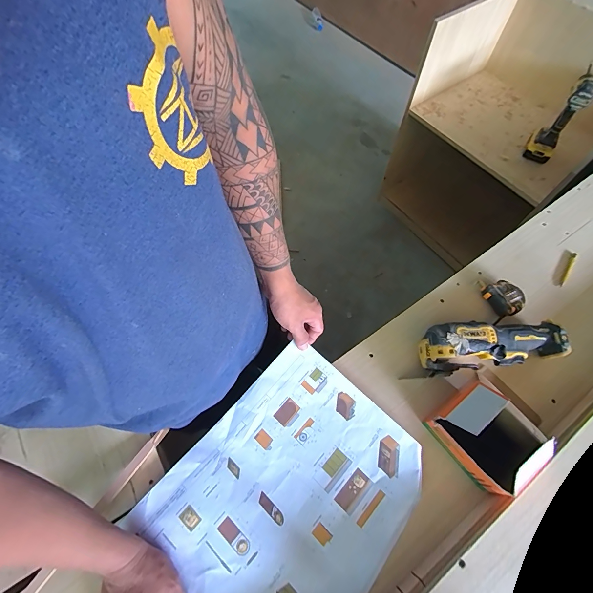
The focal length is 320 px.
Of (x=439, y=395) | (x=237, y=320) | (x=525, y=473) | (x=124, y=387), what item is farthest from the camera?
(x=439, y=395)

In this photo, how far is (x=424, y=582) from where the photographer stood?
41.8 centimetres

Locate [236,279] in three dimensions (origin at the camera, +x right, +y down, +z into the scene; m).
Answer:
(-0.067, -0.019, 0.348)

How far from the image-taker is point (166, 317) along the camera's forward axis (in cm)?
27.4

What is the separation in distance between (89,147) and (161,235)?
0.07 meters

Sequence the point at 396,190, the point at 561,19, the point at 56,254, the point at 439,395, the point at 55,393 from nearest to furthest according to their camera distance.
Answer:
1. the point at 56,254
2. the point at 55,393
3. the point at 439,395
4. the point at 561,19
5. the point at 396,190

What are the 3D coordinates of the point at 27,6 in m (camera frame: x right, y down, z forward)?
(-0.107, -0.115, 0.125)

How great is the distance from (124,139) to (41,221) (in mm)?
62

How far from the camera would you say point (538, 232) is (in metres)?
0.71

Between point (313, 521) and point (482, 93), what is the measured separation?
5.251 feet

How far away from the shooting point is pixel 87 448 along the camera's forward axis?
520mm

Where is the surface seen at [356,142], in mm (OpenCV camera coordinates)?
(363, -924, 1897)

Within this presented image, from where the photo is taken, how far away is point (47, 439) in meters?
0.52

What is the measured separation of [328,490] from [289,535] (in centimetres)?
8.2

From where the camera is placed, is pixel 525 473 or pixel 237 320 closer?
pixel 237 320

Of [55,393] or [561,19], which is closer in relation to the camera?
[55,393]

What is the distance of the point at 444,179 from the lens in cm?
159.0

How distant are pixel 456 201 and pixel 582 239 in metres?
0.94

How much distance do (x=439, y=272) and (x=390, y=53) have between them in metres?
1.71

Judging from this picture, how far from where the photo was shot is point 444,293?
0.65m

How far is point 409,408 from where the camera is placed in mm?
543

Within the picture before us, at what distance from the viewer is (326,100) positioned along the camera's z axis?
1979 millimetres

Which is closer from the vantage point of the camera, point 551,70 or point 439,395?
point 439,395
